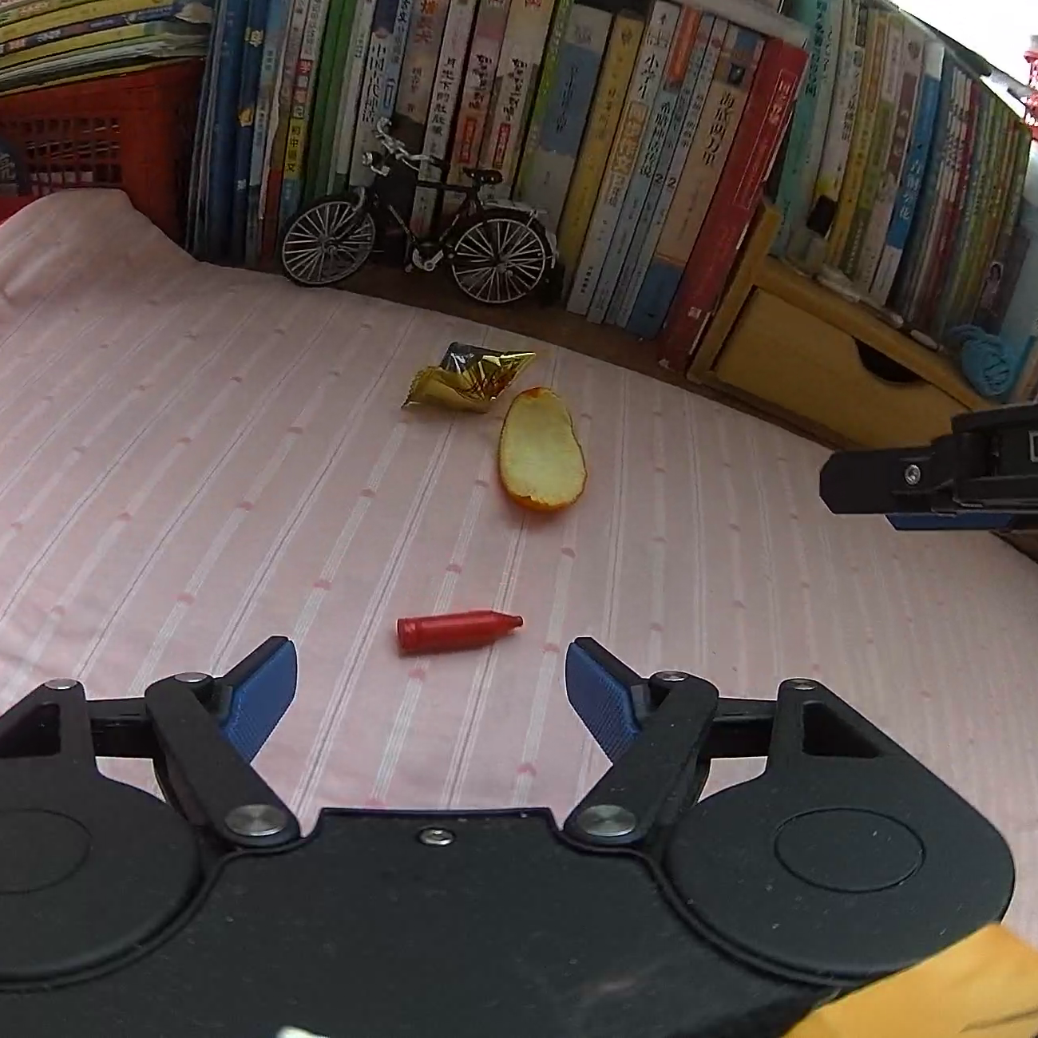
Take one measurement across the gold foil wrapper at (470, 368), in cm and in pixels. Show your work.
Actual span: about 3.2 cm
Edge pixels: (466, 410), (473, 345)
Span in pixels = sqrt((473 - 466)^2 + (410 - 345)^2) = 65 px
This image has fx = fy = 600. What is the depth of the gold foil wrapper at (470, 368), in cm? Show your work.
Depth = focal length * actual span / span in pixels = 600 * 3.2 / 65 = 29.5 cm
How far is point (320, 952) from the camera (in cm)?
4.1
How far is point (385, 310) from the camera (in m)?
0.350
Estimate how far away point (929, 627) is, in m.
0.258
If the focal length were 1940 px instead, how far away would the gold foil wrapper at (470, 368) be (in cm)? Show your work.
Depth = focal length * actual span / span in pixels = 1940 * 3.2 / 65 = 95.5 cm
